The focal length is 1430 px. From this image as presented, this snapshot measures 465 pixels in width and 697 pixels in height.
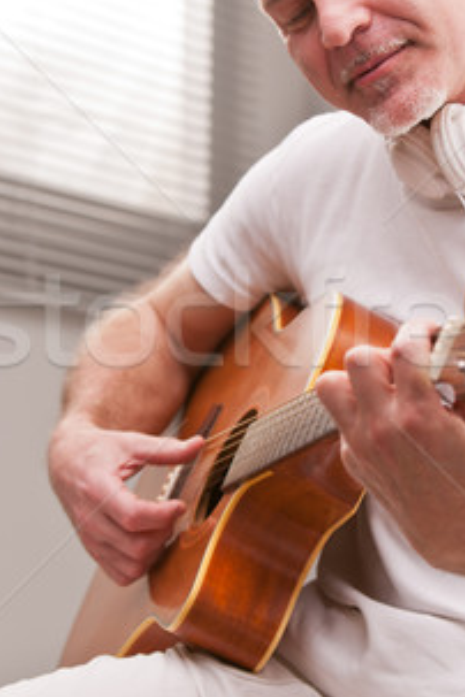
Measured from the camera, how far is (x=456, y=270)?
50.3 inches

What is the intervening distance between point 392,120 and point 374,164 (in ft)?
0.46

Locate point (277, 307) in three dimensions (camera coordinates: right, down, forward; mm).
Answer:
(48, -44, 1511)

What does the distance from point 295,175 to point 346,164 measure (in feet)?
0.23

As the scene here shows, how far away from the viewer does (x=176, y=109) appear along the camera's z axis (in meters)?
2.47

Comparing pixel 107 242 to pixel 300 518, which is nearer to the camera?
pixel 300 518

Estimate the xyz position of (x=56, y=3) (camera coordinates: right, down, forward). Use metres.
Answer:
(-0.28, -0.56, 2.31)

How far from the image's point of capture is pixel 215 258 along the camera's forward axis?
159 centimetres

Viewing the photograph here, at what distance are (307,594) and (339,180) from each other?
0.41 metres

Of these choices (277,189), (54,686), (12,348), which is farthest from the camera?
(12,348)

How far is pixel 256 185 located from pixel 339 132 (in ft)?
0.38

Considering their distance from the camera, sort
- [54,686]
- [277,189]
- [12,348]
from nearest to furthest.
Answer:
[54,686] < [277,189] < [12,348]

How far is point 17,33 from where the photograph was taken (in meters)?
2.25

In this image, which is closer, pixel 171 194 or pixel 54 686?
pixel 54 686

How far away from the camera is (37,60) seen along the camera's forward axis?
227 centimetres

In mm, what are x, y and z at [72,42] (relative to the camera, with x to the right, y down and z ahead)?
(-260, -498, 2324)

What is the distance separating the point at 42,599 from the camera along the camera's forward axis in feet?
7.08

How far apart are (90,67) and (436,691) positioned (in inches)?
57.2

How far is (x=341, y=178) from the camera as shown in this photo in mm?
1433

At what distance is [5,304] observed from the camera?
86.0 inches

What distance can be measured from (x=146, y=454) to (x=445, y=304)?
38 cm

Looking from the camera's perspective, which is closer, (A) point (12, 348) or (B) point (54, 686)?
(B) point (54, 686)

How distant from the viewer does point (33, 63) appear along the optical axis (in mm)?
2261
